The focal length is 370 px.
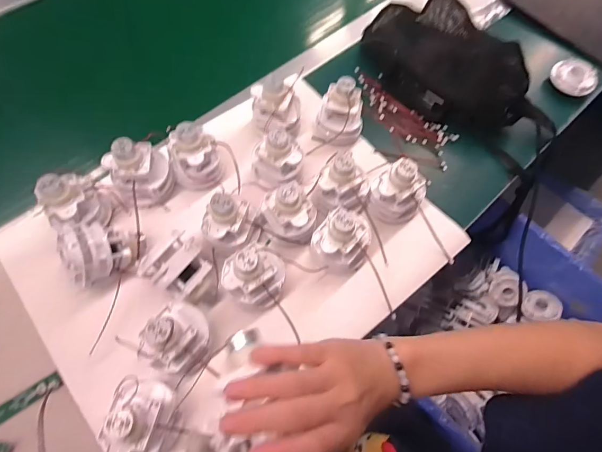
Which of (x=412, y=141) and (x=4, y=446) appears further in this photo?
(x=412, y=141)

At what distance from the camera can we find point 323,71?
62.4 cm

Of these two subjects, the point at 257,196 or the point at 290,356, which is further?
the point at 257,196

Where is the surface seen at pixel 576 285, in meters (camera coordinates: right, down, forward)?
(0.525, 0.114, 0.677)

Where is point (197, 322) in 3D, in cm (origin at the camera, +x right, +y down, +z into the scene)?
(-10.8, 10.2, 38.6)

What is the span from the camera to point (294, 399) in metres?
0.218

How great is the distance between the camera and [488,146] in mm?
538

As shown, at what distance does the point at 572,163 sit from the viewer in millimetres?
1527

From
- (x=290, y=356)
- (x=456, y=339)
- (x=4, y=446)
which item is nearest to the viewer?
(x=290, y=356)

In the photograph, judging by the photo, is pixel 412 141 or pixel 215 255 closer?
pixel 215 255

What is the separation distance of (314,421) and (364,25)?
61.3cm

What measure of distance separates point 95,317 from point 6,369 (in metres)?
0.119

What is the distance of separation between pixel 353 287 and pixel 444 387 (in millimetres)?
192

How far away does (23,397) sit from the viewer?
38.8 cm

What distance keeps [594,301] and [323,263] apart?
0.568 meters

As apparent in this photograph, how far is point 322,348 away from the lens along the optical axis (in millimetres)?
249

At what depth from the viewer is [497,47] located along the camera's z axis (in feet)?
1.645

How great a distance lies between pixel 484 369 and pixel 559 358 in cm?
5.9

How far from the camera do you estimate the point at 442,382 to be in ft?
0.901

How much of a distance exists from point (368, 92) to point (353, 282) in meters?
0.310

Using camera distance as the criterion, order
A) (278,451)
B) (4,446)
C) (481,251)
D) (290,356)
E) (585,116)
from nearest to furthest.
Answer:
(278,451), (290,356), (4,446), (481,251), (585,116)

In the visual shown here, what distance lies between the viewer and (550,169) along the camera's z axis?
1.553 meters

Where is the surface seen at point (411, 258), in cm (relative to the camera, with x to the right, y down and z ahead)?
(14.4, 4.2, 47.1)
